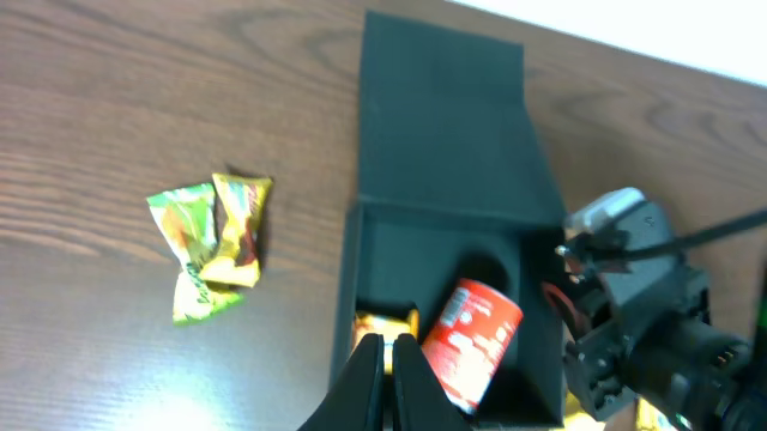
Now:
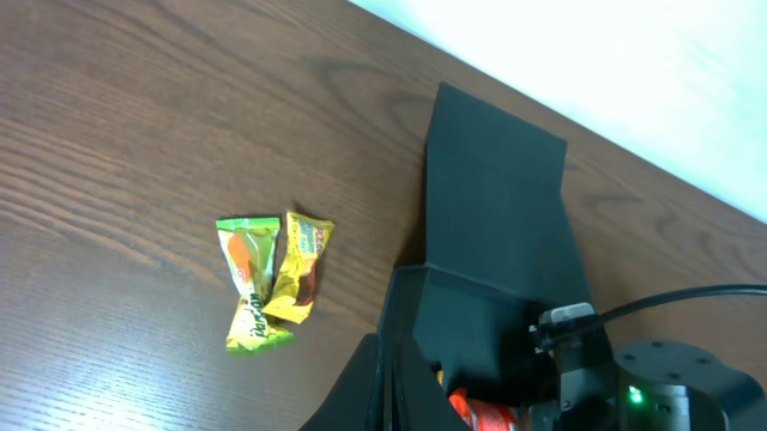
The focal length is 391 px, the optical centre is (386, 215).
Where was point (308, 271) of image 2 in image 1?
[244, 230]
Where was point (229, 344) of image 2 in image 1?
[175, 316]
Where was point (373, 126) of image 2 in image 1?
[297, 72]
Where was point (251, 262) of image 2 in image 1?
[184, 232]
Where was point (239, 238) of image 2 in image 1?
[170, 211]
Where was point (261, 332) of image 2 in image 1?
[205, 298]
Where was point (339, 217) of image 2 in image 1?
[278, 172]
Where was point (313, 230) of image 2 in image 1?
[244, 188]
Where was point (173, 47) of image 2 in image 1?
[69, 33]
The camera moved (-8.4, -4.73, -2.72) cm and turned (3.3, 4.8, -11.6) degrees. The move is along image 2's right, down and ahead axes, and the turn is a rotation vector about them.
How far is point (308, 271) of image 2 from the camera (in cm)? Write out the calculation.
Same point in image 1: (244, 230)
Lens distortion: small
Corrected for the turn = (244, 230) rotated by (-3.3, -4.8, 11.6) degrees = (203, 220)
Shift in x = 203 - 308 = -105 px
Pixels from centre = 203 - 386 = -183 px
Depth = (focal length * move right - pixels from centre * move ahead) / shift = (391 * (-8.4) - (-183) * (-2.72)) / (-105) = (-3284.4 - 497.76) / (-105) = -3782.16 / (-105) = 36.0 cm
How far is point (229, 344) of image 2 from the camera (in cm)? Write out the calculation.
Same point in image 1: (175, 316)
Lens distortion: small
Corrected for the turn = (175, 316) rotated by (-3.3, -4.8, 11.6) degrees = (108, 295)
Shift in x = 108 - 229 = -121 px
Pixels from centre = 108 - 386 = -278 px
Depth = (focal length * move right - pixels from centre * move ahead) / shift = (391 * (-8.4) - (-278) * (-2.72)) / (-121) = (-3284.4 - 756.16) / (-121) = -4040.56 / (-121) = 33.4 cm
